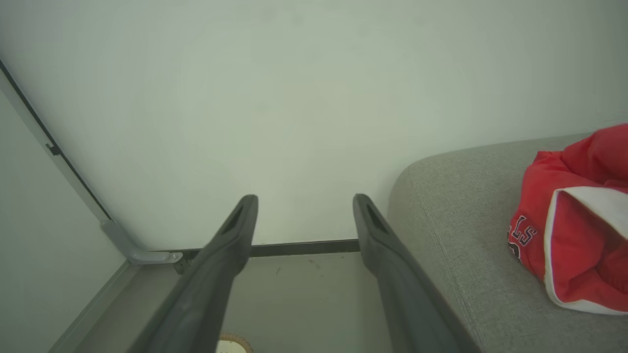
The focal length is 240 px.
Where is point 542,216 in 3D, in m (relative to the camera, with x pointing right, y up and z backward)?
(0.199, -0.020, -0.204)

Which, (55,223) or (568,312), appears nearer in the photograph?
(568,312)

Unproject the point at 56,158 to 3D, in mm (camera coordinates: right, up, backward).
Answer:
(-741, 101, -647)

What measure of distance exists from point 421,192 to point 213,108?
0.480 m

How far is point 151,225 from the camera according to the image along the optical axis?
0.800 metres

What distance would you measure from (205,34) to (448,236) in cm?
55.8

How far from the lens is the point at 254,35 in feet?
1.498

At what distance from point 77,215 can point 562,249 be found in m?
1.041

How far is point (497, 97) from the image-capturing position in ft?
1.500

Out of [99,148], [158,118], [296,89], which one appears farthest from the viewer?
[99,148]

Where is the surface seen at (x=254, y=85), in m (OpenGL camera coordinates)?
(-0.131, 0.232, -0.510)

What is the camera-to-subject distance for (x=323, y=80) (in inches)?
19.19

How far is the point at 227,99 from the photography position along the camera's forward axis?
53.5cm

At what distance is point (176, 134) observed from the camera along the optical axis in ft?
1.968

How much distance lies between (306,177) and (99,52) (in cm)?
54.5

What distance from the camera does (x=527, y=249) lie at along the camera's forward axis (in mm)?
219

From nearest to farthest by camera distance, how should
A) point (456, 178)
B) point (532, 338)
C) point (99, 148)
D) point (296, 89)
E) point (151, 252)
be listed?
point (532, 338) → point (456, 178) → point (296, 89) → point (99, 148) → point (151, 252)

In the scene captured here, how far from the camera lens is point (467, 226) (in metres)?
0.293

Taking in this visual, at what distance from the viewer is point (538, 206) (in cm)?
20.7

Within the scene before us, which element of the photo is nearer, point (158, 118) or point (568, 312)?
point (568, 312)

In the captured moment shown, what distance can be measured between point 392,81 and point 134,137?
650mm

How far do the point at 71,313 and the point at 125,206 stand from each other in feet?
1.094

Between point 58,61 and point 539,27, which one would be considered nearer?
point 539,27
